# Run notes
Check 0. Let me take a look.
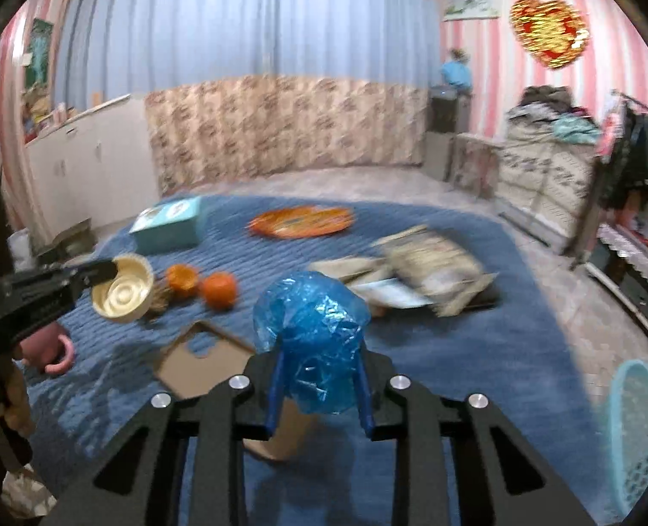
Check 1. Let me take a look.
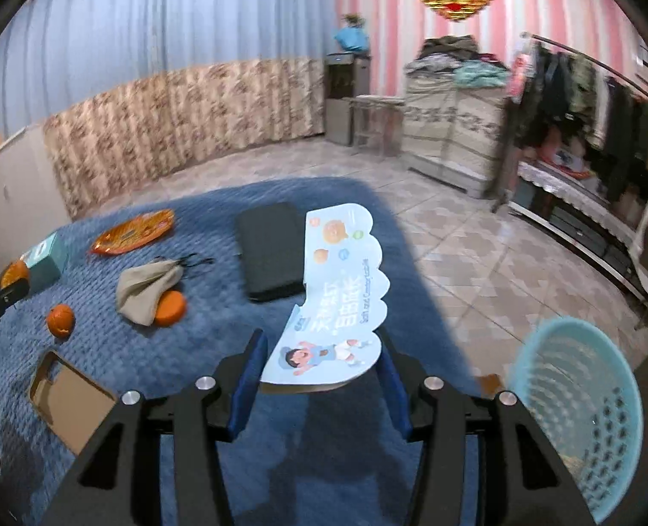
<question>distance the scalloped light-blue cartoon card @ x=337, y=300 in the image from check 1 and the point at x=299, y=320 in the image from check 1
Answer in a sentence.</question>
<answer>The segment joining the scalloped light-blue cartoon card @ x=337, y=300 in the image from check 1 and the point at x=299, y=320 in the image from check 1 has a length of 2.2 cm.</answer>
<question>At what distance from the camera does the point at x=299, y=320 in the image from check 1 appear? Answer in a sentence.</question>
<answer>The range from the camera to the point at x=299, y=320 in the image from check 1 is 12.6 cm.</answer>
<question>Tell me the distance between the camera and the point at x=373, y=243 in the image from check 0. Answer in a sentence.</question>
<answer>The distance between the camera and the point at x=373, y=243 in the image from check 0 comes out to 36.4 cm.</answer>
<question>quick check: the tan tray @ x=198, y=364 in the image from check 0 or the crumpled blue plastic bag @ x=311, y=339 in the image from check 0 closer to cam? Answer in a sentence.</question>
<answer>Of the crumpled blue plastic bag @ x=311, y=339 in the image from check 0 and the tan tray @ x=198, y=364 in the image from check 0, the one nearer the lens is the crumpled blue plastic bag.</answer>
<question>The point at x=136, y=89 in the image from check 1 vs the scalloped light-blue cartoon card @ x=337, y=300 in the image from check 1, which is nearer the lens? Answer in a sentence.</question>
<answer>Out of the point at x=136, y=89 in the image from check 1 and the scalloped light-blue cartoon card @ x=337, y=300 in the image from check 1, closest to the camera is the scalloped light-blue cartoon card @ x=337, y=300 in the image from check 1.</answer>
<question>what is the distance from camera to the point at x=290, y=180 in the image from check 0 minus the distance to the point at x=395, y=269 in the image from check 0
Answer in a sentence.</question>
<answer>Seen from the camera, the point at x=290, y=180 in the image from check 0 lies further off than the point at x=395, y=269 in the image from check 0 by about 196.4 cm.</answer>
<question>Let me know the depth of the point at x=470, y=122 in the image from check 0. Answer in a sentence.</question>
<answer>The point at x=470, y=122 in the image from check 0 lies at roughly 219.0 cm from the camera.</answer>
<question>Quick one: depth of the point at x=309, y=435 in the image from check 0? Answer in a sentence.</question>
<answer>Judging by eye, the point at x=309, y=435 in the image from check 0 is 15.6 cm from the camera.</answer>
